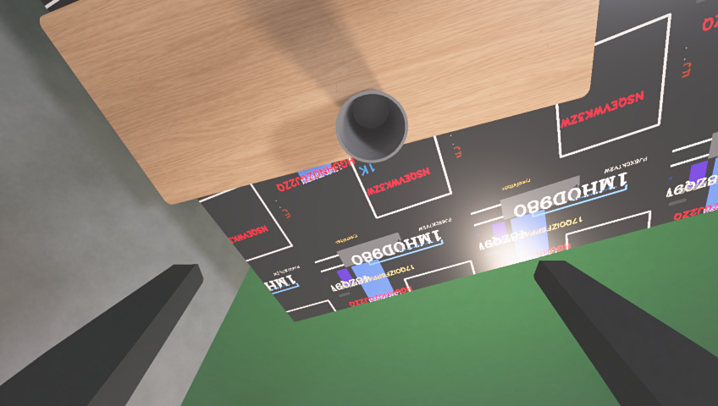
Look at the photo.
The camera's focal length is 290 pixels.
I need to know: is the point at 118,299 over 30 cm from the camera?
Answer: Yes
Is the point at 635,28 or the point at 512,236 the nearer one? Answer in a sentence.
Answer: That would be the point at 635,28.
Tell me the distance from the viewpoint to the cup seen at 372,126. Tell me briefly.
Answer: 37 cm or so.
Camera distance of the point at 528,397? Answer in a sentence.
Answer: It's about 192 cm away.
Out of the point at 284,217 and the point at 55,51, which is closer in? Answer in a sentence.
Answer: That would be the point at 284,217.
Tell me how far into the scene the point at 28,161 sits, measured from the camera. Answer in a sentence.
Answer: Its depth is about 44 cm.
